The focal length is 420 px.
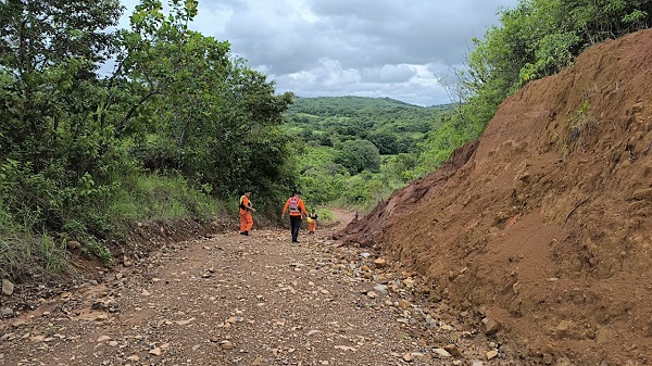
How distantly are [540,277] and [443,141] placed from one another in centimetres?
1240

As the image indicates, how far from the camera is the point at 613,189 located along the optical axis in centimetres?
482

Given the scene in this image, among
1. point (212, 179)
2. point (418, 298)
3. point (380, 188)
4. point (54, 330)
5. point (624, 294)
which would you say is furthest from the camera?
point (380, 188)

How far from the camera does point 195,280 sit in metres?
6.42

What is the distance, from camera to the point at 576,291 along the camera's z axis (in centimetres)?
430

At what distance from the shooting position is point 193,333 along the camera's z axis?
471 cm

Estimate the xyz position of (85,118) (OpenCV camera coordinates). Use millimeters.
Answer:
(-4700, -1252, 8227)

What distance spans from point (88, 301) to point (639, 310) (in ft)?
20.3

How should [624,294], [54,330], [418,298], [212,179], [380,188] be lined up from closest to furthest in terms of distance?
[624,294], [54,330], [418,298], [212,179], [380,188]

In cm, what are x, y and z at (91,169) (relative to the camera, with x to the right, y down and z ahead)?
(-460, -26, 827)

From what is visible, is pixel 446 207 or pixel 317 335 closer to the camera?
pixel 317 335

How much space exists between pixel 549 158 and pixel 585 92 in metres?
1.13

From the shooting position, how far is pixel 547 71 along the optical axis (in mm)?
9797

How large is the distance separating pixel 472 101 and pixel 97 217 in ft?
39.0

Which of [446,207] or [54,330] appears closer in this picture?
[54,330]

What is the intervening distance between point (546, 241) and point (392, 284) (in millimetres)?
2510

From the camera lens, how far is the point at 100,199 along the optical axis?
26.2 ft

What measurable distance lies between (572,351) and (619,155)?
2543 millimetres

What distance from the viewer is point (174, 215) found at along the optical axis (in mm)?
10273

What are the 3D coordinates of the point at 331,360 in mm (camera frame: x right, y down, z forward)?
(61, 1811, 4309)

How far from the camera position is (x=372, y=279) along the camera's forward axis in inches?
282

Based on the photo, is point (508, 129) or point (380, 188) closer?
point (508, 129)

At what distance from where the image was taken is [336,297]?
6.11 meters
